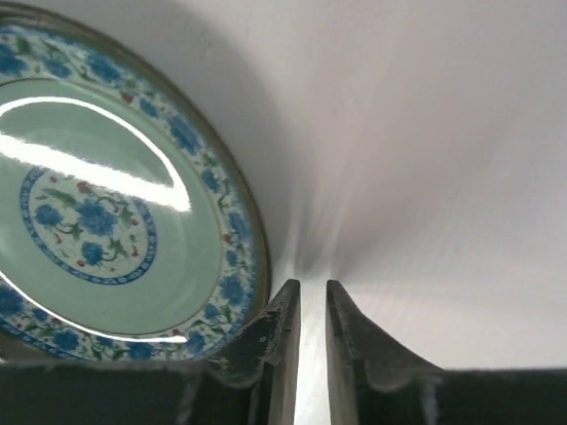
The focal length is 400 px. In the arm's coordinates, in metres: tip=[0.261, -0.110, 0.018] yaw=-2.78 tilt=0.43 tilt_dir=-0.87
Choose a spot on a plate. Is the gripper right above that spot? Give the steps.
Plate: pixel (98, 222)
Where the gripper would land: (314, 276)
Offset right in the image ≈ -0.082 m
Offset up in the image ≈ 0.019 m
Image right, in the arm's axes = (cos(yaw), sin(yaw)) = (cos(-2.78), sin(-2.78)) = (-0.935, -0.354)
Image up, in the arm's axes = (-sin(yaw), cos(yaw)) = (0.354, -0.935)
Move = offset right · image right + offset up · image up = -0.082 · (-0.935, -0.354) + 0.019 · (0.354, -0.935) = (0.083, 0.011) m
New position = tip + move = (0.261, -0.110) + (0.083, 0.011) = (0.344, -0.099) m
Length of the move = √(0.083² + 0.011²) = 0.084 m
Lined up (within 0.02 m)? 0.084 ≥ 0.02, so no
